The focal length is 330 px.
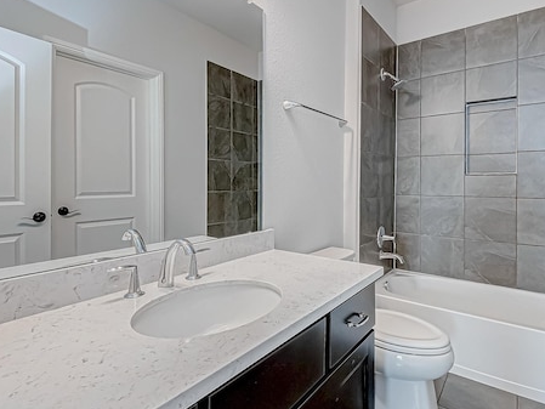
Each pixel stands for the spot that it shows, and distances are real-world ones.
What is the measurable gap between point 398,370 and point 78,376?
51.8 inches

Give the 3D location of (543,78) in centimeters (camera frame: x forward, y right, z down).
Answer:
(208, 185, -86)

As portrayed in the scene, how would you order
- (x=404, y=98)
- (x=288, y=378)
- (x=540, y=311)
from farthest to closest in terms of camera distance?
(x=404, y=98)
(x=540, y=311)
(x=288, y=378)

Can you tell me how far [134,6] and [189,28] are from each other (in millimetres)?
225

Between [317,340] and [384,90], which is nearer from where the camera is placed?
[317,340]

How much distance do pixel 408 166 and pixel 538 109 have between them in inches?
37.6

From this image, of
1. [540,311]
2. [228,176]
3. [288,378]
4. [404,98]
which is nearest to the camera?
[288,378]

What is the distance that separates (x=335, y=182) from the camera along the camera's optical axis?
82.6 inches

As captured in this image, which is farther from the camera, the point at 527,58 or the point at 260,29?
the point at 527,58

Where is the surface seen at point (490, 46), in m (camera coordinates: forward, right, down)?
(2.25, 1.61, -1.16)

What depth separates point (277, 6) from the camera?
1522 mm

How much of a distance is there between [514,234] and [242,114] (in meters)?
2.12

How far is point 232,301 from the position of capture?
1072mm

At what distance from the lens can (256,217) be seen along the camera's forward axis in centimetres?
149

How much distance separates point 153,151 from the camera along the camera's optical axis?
1.08m

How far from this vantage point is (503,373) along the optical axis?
70.7 inches

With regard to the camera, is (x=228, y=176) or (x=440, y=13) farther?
(x=440, y=13)

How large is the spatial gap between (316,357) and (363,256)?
1541mm

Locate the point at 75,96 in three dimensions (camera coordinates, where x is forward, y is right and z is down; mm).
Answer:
(885, -511, -286)

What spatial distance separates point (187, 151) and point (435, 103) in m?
2.17

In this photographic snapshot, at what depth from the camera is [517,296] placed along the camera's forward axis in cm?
221

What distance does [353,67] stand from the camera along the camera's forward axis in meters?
2.10

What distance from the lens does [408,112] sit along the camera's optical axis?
2.67 m
